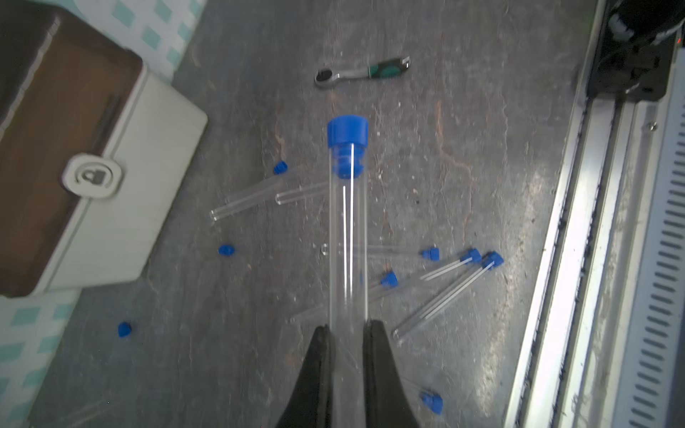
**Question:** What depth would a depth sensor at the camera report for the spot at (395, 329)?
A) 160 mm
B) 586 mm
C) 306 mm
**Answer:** C

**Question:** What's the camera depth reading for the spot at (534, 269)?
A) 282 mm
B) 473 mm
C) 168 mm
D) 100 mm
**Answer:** A

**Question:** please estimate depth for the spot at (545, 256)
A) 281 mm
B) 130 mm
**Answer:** A

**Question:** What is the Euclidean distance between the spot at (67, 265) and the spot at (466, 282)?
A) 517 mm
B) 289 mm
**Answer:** A

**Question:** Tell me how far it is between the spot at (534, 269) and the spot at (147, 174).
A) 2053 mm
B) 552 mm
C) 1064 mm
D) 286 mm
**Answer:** B

